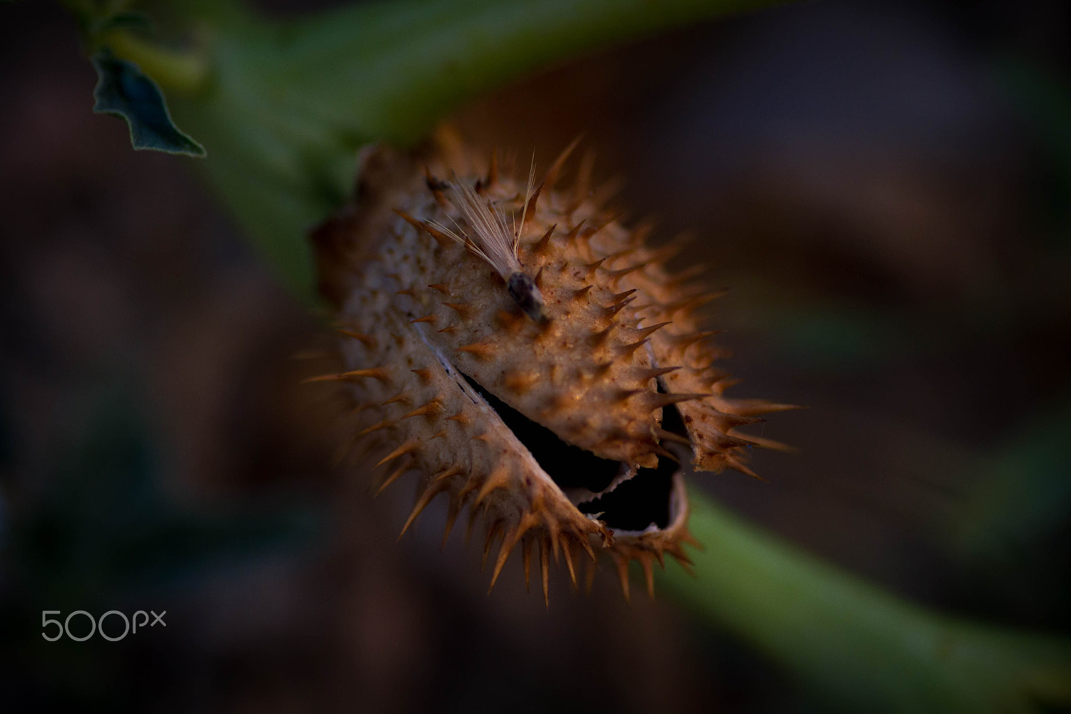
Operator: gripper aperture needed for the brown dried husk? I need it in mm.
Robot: 32
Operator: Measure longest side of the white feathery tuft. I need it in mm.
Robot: 14
